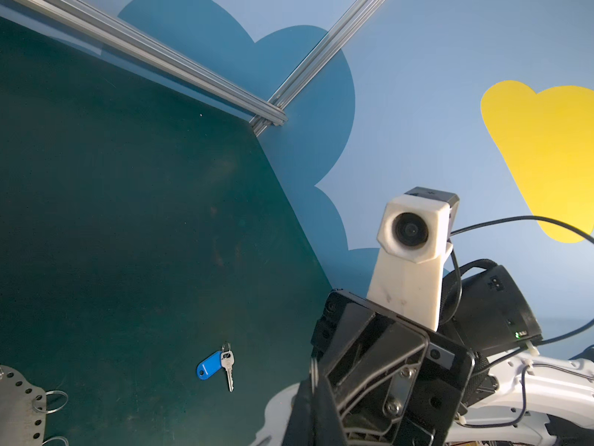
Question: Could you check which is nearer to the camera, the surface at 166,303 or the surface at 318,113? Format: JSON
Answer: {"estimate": "surface at 166,303"}

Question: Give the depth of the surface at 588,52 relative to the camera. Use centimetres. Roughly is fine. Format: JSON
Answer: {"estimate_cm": 47}

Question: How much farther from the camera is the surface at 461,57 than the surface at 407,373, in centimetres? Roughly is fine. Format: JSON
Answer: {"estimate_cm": 45}

